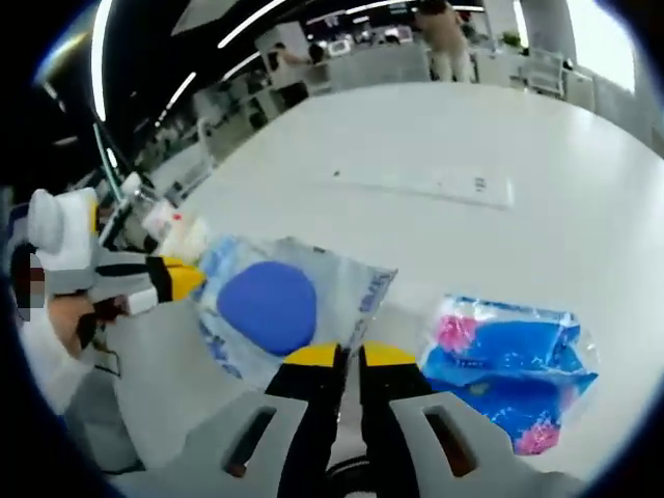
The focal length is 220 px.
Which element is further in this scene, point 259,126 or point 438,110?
point 259,126

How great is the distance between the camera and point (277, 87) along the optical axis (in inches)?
94.35

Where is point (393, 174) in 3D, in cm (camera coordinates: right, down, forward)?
(6.4, -8.8, 27.0)

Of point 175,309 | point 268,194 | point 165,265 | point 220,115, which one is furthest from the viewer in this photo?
point 220,115

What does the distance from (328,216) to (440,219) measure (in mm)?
127

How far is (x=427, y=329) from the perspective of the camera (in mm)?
146

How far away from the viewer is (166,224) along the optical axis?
22.2cm

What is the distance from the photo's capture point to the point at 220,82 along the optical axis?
9.718ft

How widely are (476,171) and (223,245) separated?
0.317 m

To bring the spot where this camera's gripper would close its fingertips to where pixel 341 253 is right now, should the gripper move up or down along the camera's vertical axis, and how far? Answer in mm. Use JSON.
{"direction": "up", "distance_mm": 45}

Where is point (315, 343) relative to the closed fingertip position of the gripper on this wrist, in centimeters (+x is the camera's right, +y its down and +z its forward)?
(-2.9, 0.9, 0.0)

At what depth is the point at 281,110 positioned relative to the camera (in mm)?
3161

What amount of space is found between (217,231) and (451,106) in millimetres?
537

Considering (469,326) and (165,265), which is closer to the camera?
(469,326)

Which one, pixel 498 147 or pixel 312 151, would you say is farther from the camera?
pixel 312 151

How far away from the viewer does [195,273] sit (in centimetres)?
18.4

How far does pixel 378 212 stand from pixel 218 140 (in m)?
4.575

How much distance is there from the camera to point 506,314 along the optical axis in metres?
0.123

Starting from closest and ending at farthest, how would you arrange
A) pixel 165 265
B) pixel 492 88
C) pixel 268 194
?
pixel 165 265 → pixel 268 194 → pixel 492 88

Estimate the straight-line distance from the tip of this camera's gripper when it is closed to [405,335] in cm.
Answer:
4.2

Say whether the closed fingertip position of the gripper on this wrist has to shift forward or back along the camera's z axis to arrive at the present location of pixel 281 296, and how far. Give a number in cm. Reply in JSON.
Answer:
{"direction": "forward", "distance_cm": 3.4}

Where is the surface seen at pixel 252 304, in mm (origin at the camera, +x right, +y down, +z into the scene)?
(-78, 53, 171)

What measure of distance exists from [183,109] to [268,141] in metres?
4.527

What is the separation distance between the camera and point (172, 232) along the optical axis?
218 mm

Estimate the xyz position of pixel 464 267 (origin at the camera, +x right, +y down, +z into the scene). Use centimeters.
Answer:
(10.1, 2.0, 16.5)

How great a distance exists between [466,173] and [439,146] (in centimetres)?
7.8

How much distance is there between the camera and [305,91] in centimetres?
236.7
